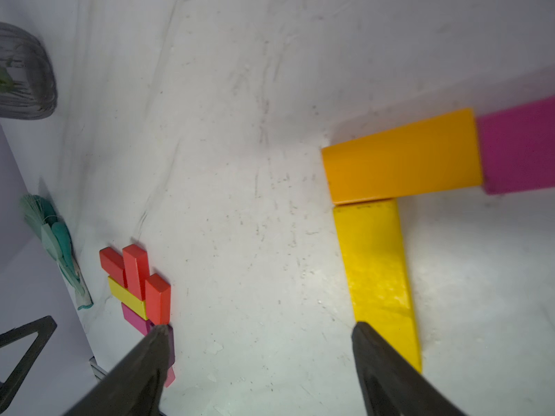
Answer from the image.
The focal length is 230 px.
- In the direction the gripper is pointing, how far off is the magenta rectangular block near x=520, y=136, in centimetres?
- Around 2 centimetres forward.
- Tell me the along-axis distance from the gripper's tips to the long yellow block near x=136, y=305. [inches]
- 6 inches ahead.
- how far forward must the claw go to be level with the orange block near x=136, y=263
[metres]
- Roughly 0.15 metres ahead of the tips.
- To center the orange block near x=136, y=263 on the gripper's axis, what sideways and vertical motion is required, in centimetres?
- You'd move 15 centimetres left and 9 centimetres down.
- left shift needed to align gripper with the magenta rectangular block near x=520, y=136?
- no
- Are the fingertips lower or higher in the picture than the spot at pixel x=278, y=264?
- The fingertips are lower in the picture.
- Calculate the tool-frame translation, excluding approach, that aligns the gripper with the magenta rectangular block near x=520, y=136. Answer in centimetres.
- Move 9 centimetres right and 7 centimetres up.
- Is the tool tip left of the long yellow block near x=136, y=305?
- no
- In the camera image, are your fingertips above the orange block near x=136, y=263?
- No.
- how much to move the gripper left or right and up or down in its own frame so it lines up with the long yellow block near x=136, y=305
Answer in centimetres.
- It's 16 centimetres left and 16 centimetres down.
